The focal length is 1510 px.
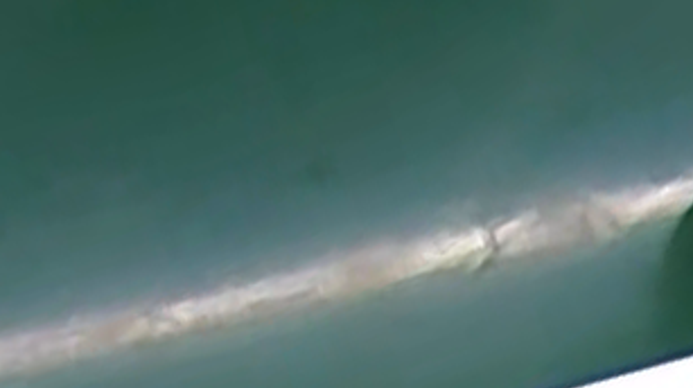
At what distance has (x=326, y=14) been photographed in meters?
1.188

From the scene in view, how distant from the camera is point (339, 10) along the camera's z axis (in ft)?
3.973

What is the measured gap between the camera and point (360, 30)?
47.98 inches

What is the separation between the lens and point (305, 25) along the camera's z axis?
3.833 feet

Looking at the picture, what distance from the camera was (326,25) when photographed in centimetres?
119.0

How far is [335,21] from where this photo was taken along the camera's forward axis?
3.951 ft

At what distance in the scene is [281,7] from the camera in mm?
1141
